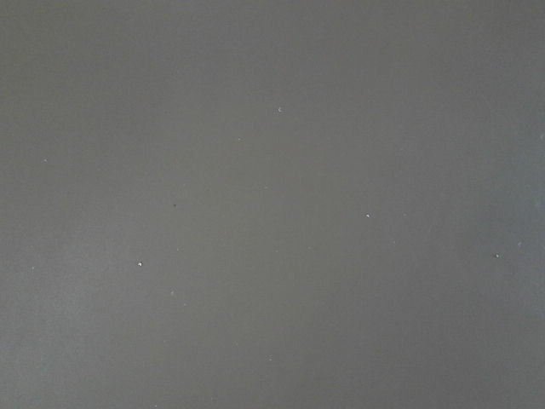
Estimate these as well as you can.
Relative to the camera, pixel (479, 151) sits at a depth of 13 inches.
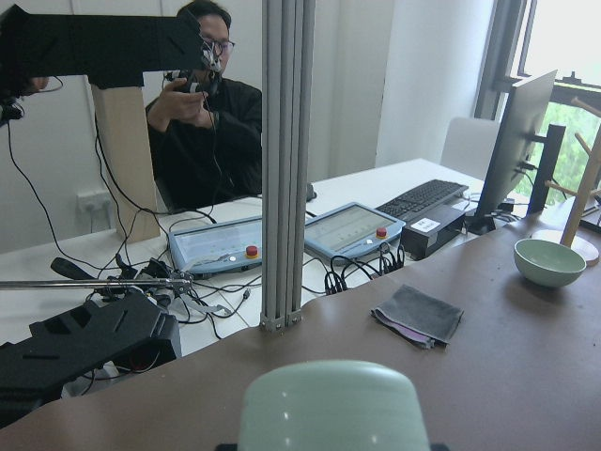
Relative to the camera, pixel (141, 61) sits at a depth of 40 inches.
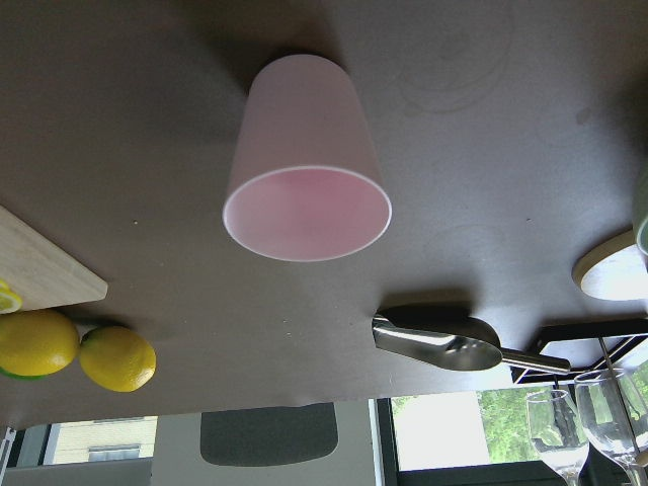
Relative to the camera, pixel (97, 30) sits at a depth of 9 inches.
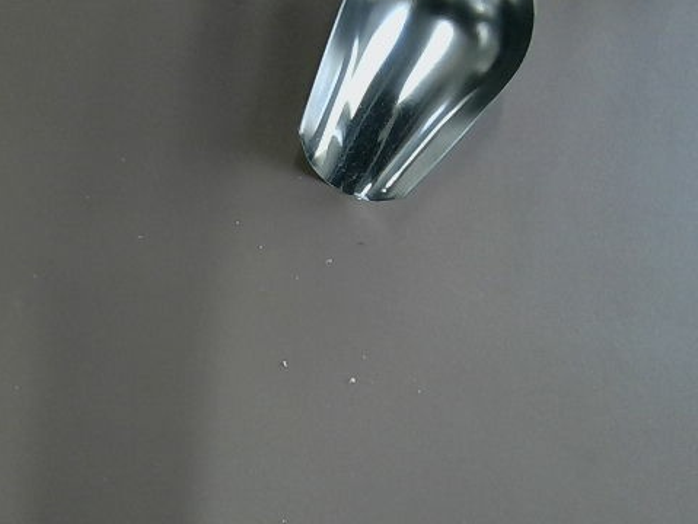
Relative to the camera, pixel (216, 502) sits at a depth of 15 inches.
